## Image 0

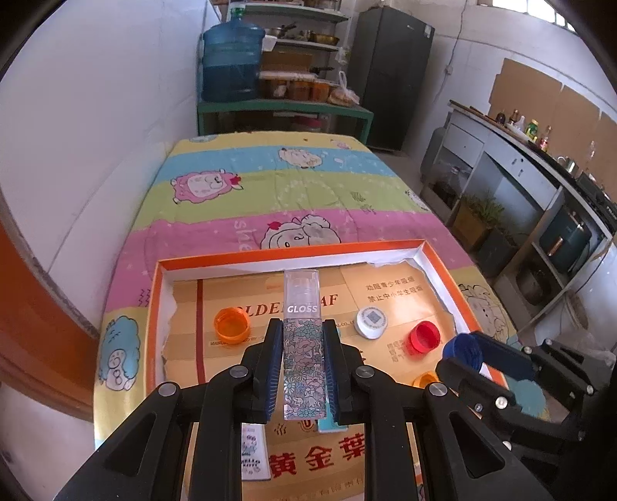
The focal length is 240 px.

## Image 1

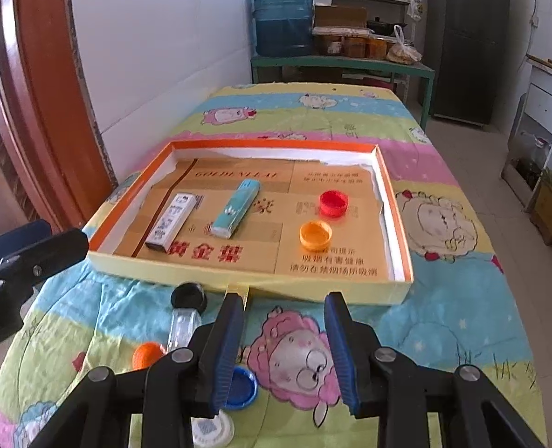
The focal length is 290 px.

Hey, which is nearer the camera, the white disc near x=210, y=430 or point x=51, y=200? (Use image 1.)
Going with the white disc near x=210, y=430.

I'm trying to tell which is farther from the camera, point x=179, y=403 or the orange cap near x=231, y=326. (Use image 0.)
The orange cap near x=231, y=326, it's more distant.

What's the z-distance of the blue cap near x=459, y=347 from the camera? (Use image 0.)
11.5 cm from the camera.

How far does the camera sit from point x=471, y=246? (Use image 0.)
About 114.2 cm from the camera.

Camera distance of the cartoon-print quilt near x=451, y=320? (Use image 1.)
Roughly 20.0 cm from the viewpoint.

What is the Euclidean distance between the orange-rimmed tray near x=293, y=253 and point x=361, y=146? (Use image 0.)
My estimate is 48.6 cm.

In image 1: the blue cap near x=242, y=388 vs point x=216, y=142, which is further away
Point x=216, y=142 is more distant.

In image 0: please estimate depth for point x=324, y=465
Estimated at 12.8 cm.

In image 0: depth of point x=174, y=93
Roughly 44.6 cm.

